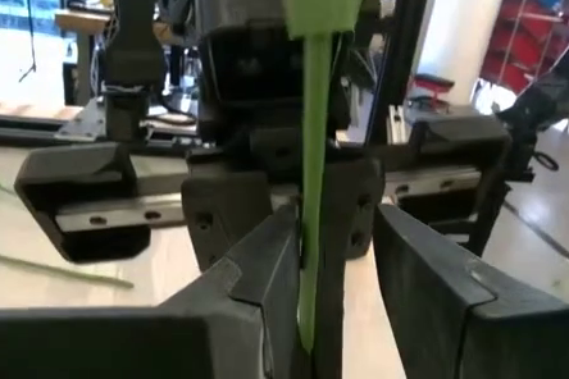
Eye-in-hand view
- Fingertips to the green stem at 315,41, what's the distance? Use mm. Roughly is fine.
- Approximately 48 mm.
